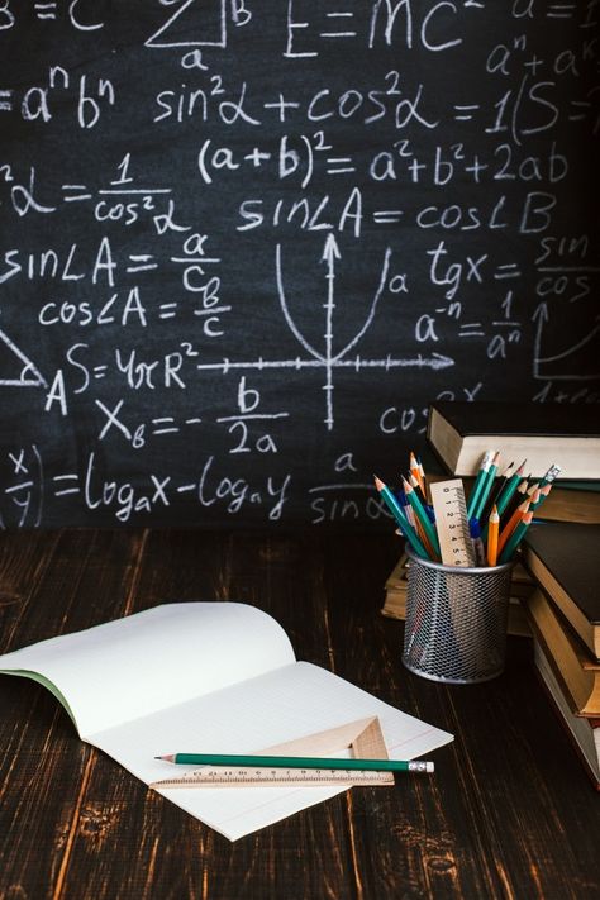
Given 2.9 m, is the spot at [581, 165] nearer the camera than that? Yes or no?
Yes.
What is the distance between the camera and the metal mesh pencil holder? [meters]
~1.32 m.
How far is the wooden triangle ruler @ [304, 747] from where the picture was taken? [meters]
~1.20 m.
Give me the depth of the orange pencil @ [493, 536]. [meters]
~1.31 m.
What's the length of the vector from the wooden triangle ruler @ [304, 747] to the orange pencil @ [493, 536]? [meters]
~0.23 m.
How far is the green colored pencil @ [296, 761] from where the picture was taken? [meters]
~1.18 m.
